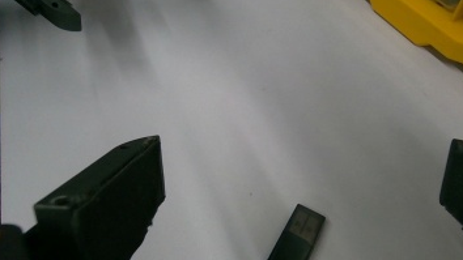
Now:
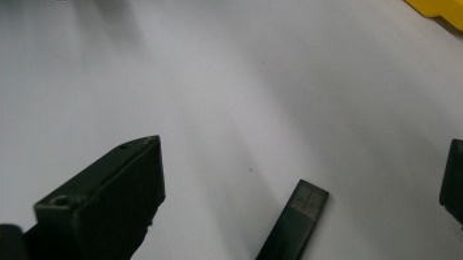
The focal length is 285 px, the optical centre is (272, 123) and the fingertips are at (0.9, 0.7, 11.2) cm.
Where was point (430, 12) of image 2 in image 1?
[421, 41]
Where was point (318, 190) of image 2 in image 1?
[315, 214]
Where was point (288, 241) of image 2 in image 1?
out of view
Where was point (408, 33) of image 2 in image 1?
[401, 61]
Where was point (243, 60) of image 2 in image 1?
[244, 87]
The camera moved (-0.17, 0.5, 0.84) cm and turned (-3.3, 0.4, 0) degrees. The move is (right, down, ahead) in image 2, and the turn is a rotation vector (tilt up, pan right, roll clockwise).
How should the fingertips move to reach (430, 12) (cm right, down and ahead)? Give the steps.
In image 1: (421, 41)
Lens distortion: small, but the parallax is too slight for a reliable depth
Depth ≈ 18.7 cm
Right of the camera ≈ 10.5 cm
Down from the camera ≈ -7.4 cm
From the fingertips = (right, down, depth) - fingertips = (10.5, -7.4, 18.7) - (0.9, 0.7, 11.2) = (9.6, -8.1, 7.5) cm
If I closed now, would that point be between the fingertips? no
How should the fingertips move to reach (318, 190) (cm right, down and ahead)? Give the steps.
In image 1: (315, 214)
Lens distortion: small
With the camera's turn undone = (315, 214) rotated by (3.3, -0.4, 0) degrees = (312, 196)
Shift in x = 312 - 318 = -6 px, too small to triangulate
Depth ≈ 13.7 cm
Right of the camera = (x - centre x) * depth / focal length = (318 - 272) * 13.7 / 285 = 2.2 cm
Down from the camera = (y - centre y) * depth / focal length = (190 - 123) * 13.7 / 285 = 3.2 cm
From the fingertips = (right, down, depth) - fingertips = (2.2, 3.2, 13.7) - (0.9, 0.7, 11.2) = (1.3, 2.5, 2.5) cm
If I closed now, would that point be between the fingertips? no
